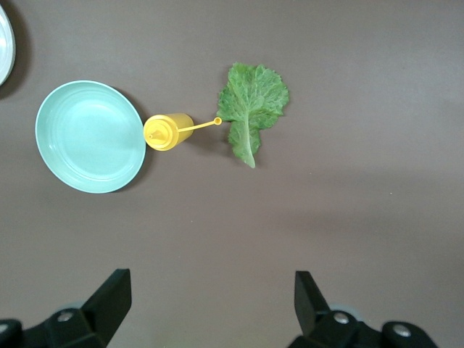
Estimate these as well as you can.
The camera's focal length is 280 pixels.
Input: If this image had been mistakenly mirrored left-to-right, on which side of the yellow squeeze bottle at [167, 132] would the green lettuce leaf at [251, 106] appear, left or right?
A. right B. left
Output: B. left
Input: In the camera view, does sliding the yellow squeeze bottle at [167, 132] toward the green lettuce leaf at [251, 106] mean moving it right or left?
A. left B. right
Output: B. right
